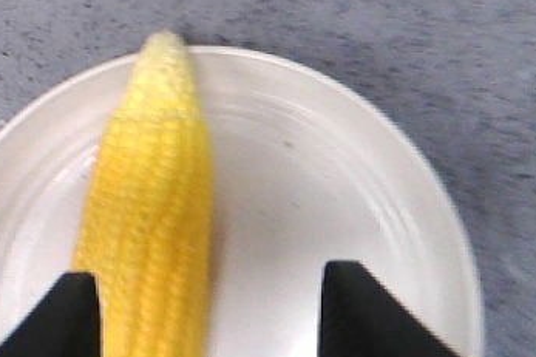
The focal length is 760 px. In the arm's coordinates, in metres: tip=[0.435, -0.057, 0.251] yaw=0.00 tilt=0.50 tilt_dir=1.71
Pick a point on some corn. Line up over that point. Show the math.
Corn: pixel (145, 252)
Spot straight below the gripper: (233, 266)
Error right in the image ≈ -0.027 m
Error up in the image ≈ 0.007 m
Image right, in the arm's axes = (cos(yaw), sin(yaw)) = (cos(0.00), sin(0.00)) = (1.000, 0.000)
Image up, in the arm's axes = (-sin(yaw), cos(yaw)) = (0.000, 1.000)
Move = error right × image right + error up × image up = -0.027 × (1.000, 0.000) + 0.007 × (0.000, 1.000) = (-0.027, 0.007) m
New position = tip + move = (0.435, -0.057) + (-0.027, 0.007) = (0.408, -0.050) m
Distance to move = √((-0.027)² + 0.007²) = 0.028 m
Lined up to begin with (within 0.02 m)? 0.028 ≥ 0.02, so no
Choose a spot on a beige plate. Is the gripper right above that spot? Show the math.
Beige plate: pixel (348, 173)
Spot straight below the gripper: (233, 266)
Error right in the image ≈ 0.042 m
Error up in the image ≈ 0.034 m
Image right, in the arm's axes = (cos(yaw), sin(yaw)) = (cos(0.00), sin(0.00)) = (1.000, 0.000)
Image up, in the arm's axes = (-sin(yaw), cos(yaw)) = (0.000, 1.000)
Move = error right × image right + error up × image up = 0.042 × (1.000, 0.000) + 0.034 × (0.000, 1.000) = (0.042, 0.034) m
New position = tip + move = (0.435, -0.057) + (0.042, 0.034) = (0.477, -0.023) m
Distance to move = √(0.042² + 0.034²) = 0.054 m
Lined up (within 0.02 m)? 0.054 ≥ 0.02, so no
